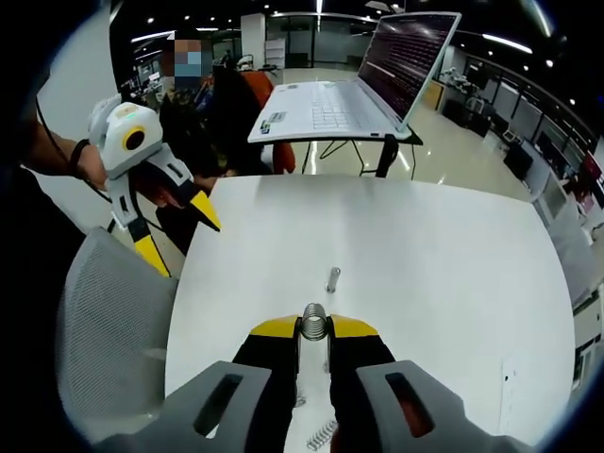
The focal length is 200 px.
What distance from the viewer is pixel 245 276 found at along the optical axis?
0.28 m

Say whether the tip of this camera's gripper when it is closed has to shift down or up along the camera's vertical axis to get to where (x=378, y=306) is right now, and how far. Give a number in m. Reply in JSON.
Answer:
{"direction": "down", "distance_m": 0.046}

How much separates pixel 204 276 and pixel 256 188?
0.688 feet

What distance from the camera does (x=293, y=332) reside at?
0.09 metres

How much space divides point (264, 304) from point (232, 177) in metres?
0.30

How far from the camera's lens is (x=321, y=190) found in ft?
1.31

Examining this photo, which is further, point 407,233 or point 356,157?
point 356,157

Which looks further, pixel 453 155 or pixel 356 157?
pixel 453 155

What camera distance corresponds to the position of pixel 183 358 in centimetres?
20.0

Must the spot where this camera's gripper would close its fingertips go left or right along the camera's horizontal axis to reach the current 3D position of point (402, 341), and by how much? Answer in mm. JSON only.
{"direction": "right", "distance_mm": 126}

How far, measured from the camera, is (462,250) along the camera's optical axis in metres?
0.32

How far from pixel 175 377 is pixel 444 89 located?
5127mm

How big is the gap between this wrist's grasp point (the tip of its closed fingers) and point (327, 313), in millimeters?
141

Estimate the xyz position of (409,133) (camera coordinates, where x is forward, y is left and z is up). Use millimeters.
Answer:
(269, -161, 159)

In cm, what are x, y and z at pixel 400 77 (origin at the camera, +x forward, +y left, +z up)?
(24.1, -15.6, 26.3)

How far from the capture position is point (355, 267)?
298mm

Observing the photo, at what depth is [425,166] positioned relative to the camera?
1.83 m

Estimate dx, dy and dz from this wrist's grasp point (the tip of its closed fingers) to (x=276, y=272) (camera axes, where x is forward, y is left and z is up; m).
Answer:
(0.166, 0.055, 0.000)

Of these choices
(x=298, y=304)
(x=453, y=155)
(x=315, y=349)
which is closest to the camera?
(x=315, y=349)

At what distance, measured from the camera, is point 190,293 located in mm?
262

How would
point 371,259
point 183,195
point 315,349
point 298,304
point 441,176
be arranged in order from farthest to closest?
point 441,176 > point 371,259 > point 298,304 > point 315,349 > point 183,195

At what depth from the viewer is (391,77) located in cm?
27.1

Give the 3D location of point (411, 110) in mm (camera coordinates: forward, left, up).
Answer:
(228, -151, 177)

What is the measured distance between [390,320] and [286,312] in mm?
147

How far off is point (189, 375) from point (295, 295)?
20.4 centimetres

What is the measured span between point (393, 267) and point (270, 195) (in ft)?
0.86

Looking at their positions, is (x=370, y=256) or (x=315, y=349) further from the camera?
(x=370, y=256)
